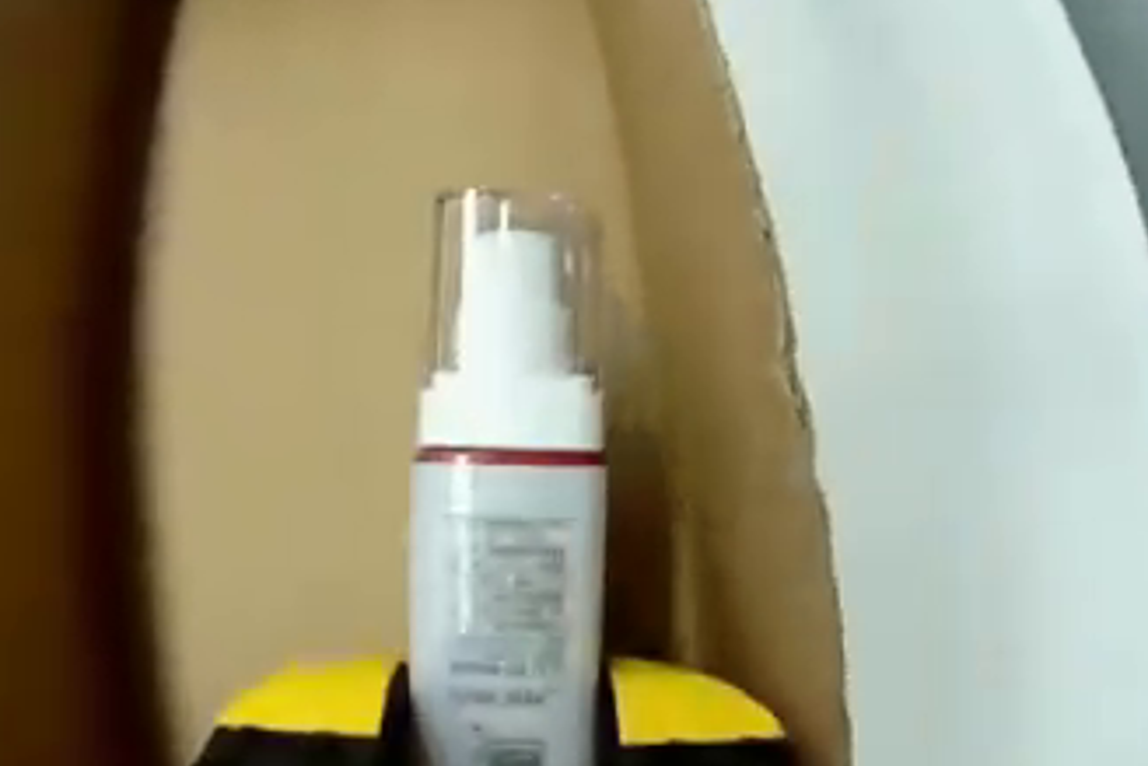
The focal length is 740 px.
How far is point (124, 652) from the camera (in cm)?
15.8
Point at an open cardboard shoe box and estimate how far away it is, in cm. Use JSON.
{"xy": [12, 313], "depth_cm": 14.6}
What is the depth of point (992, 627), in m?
0.149
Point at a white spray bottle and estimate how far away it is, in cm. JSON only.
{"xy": [502, 610], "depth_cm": 9.2}
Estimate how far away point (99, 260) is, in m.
0.181
